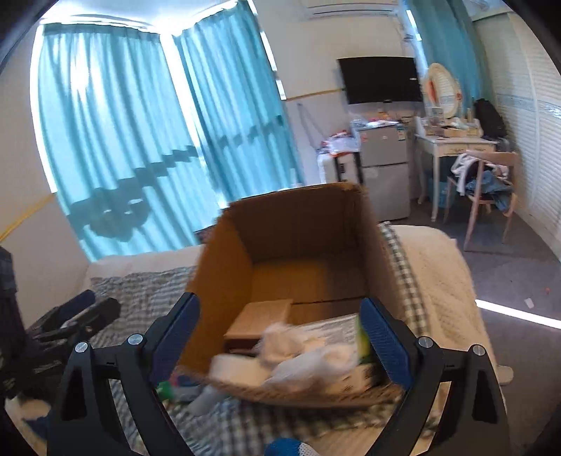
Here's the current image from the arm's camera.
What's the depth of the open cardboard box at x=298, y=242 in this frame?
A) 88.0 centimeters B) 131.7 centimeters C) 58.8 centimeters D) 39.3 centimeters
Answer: D)
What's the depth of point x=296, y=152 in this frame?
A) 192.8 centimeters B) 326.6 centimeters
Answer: A)
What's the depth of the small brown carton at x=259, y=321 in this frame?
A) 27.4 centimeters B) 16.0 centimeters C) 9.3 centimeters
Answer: A)
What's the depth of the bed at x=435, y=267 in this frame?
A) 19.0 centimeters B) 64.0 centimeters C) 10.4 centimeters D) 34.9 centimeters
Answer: D)
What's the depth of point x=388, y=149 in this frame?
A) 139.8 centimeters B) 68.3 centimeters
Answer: A)
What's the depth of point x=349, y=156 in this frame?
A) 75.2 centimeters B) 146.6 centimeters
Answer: B)
